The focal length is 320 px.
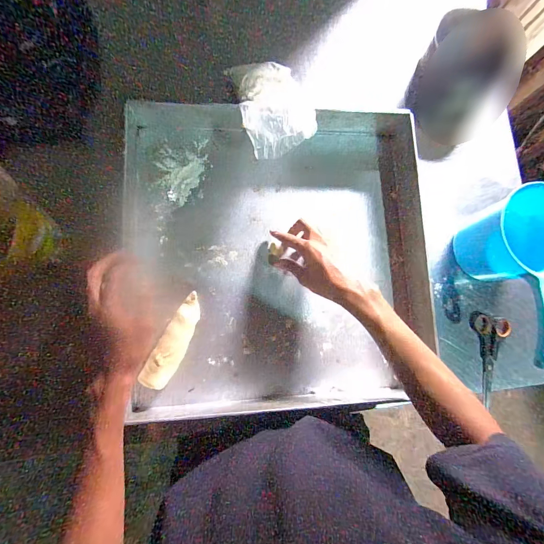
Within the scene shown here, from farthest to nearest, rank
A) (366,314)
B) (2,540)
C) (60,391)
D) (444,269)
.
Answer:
(444,269) → (366,314) → (60,391) → (2,540)

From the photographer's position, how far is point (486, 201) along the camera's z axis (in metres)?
0.568

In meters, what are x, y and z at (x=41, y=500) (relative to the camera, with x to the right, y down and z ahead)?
(-0.219, 0.216, 0.303)

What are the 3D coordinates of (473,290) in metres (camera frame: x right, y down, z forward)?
(0.350, 0.033, 0.563)

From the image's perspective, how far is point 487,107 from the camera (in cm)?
61.7

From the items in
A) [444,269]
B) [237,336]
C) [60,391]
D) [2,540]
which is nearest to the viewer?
[2,540]

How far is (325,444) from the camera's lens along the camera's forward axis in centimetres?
42.6

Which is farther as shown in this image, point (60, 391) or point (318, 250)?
point (318, 250)

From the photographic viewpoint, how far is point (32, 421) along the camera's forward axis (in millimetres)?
314

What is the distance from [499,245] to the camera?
0.487m

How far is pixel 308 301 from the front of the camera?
1.711 feet

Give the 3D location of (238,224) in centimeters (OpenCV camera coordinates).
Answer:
(-5.5, -7.6, 52.8)

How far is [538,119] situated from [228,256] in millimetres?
1443

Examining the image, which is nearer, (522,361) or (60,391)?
(60,391)

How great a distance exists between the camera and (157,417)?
41.6 centimetres

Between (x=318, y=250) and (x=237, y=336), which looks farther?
(x=237, y=336)

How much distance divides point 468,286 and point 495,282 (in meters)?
0.046

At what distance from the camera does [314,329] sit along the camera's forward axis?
51.8cm

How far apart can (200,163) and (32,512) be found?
479 mm

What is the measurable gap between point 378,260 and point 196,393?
1.191 ft

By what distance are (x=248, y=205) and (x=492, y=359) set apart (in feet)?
1.586

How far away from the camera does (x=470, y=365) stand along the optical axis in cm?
54.0

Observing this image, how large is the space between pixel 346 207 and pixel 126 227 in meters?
0.360
